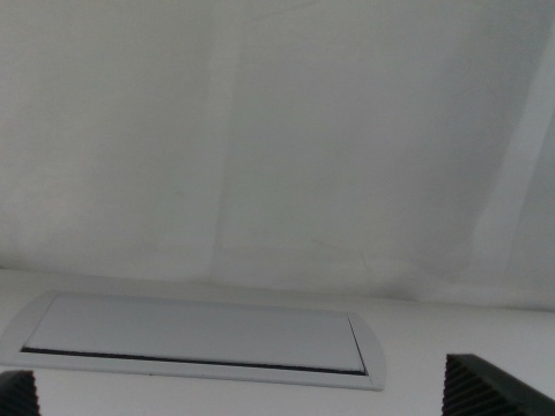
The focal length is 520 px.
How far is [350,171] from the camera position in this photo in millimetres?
540

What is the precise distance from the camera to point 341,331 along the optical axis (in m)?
0.520

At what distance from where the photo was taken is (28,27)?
46.3cm

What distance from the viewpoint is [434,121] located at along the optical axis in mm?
524

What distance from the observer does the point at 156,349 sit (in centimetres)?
45.6

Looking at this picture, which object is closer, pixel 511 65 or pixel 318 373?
pixel 318 373

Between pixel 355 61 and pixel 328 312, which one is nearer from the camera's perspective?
pixel 355 61

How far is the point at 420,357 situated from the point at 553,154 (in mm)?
247

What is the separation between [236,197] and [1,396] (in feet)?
1.475

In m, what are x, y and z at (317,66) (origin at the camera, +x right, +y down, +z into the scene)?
(0.037, -0.132, 0.491)

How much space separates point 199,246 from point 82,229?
0.125m

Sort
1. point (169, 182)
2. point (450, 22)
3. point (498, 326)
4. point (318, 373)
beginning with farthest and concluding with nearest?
point (498, 326) > point (169, 182) > point (450, 22) > point (318, 373)

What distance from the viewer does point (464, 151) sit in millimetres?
539

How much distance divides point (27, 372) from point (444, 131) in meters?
0.487

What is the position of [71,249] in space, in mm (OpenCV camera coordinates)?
(-224, 45, 562)

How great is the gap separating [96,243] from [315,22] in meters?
0.319

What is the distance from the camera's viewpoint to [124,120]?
0.503 meters

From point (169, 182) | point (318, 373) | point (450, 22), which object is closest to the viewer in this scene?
point (318, 373)

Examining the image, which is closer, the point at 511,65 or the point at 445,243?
the point at 511,65

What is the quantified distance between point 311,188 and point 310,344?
15.7 centimetres

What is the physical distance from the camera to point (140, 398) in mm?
401

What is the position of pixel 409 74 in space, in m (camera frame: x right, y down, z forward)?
(0.125, -0.126, 0.502)

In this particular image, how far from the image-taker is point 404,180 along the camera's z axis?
1.801 feet
